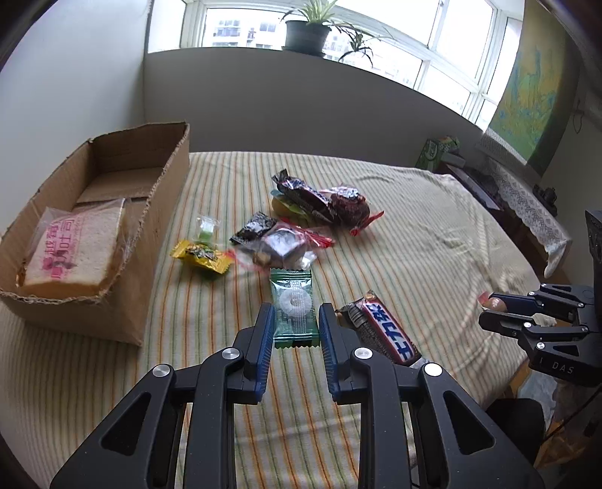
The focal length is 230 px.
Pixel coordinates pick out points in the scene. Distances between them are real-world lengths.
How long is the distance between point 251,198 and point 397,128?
2.657 feet

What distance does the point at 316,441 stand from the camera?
0.103 m

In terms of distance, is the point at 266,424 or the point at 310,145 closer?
the point at 266,424

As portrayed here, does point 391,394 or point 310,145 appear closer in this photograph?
point 391,394

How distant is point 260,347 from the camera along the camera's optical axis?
82mm

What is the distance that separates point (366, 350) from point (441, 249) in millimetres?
249

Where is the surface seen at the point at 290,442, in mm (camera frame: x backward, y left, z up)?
(-101, 4, -114)

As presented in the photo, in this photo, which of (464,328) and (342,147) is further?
(342,147)

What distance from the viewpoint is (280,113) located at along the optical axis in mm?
657

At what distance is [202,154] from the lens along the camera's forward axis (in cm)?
30.7

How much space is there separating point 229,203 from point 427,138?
98.4 cm

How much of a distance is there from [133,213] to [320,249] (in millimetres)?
199

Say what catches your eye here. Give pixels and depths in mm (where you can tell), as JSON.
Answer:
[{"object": "potted plant", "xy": [306, 32]}, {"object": "green mint candy packet", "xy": [293, 310], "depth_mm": 115}, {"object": "cardboard box", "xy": [94, 233]}, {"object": "striped tablecloth", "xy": [414, 240], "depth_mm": 260}, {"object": "yellow candy packet", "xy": [201, 255], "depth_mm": 169}, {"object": "bread packet", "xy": [71, 248]}]

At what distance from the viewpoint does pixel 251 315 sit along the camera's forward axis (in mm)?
158

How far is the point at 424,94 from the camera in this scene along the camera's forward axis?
2.173 feet

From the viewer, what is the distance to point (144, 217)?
0.391ft

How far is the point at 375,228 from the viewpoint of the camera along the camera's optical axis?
261mm

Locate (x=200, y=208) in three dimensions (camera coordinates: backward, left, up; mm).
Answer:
(-226, 101, 43)
